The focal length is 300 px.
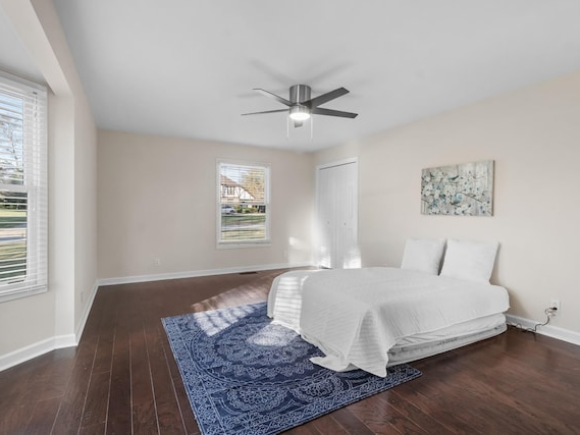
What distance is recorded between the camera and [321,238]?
651cm

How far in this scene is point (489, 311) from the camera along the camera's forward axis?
2.95m

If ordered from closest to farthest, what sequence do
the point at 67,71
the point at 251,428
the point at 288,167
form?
the point at 251,428 → the point at 67,71 → the point at 288,167

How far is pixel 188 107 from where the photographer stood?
12.7ft

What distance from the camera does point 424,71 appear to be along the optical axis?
9.49 feet

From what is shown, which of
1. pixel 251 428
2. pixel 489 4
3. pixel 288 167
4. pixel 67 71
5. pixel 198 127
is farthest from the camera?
pixel 288 167

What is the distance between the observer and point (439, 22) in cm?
217

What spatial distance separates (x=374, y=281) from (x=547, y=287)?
5.73ft

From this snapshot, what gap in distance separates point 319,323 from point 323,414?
901mm

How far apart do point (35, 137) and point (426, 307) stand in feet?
11.7

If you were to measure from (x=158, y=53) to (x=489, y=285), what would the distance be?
3.89m

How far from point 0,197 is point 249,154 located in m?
4.13

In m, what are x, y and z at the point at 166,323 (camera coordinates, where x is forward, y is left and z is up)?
(3.25, 1.33, -1.14)

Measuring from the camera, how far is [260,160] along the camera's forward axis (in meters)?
6.15

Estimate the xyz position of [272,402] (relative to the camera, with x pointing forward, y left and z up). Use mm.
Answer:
(1907, 110, -1174)

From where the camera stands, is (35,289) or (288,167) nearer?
(35,289)

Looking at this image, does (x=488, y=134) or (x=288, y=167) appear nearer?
(x=488, y=134)

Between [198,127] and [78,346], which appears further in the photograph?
[198,127]

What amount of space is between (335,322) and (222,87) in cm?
262

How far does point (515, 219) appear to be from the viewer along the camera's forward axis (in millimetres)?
3304

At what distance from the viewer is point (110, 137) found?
16.1 feet

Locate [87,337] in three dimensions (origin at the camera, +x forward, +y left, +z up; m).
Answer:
(2.85, 1.93, -1.14)

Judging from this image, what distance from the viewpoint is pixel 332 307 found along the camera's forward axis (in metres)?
2.59
